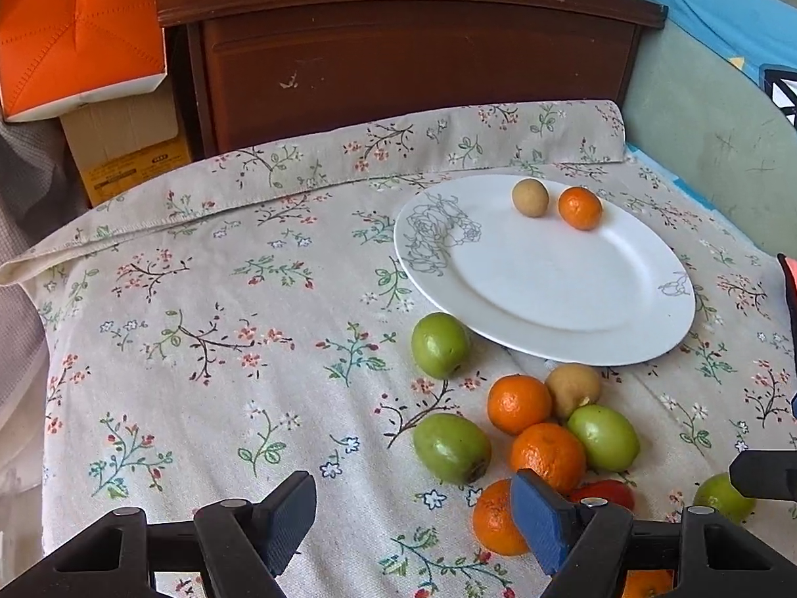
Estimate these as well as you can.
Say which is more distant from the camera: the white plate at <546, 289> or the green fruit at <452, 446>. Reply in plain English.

That's the white plate.

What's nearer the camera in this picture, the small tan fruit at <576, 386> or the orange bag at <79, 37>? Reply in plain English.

The small tan fruit, I think.

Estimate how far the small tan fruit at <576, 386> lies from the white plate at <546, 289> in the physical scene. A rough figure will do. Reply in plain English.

They're about 4in apart.

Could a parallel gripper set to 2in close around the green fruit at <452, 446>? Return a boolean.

true

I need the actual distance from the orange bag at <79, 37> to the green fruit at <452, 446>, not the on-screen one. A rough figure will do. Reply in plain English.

It's about 18in.

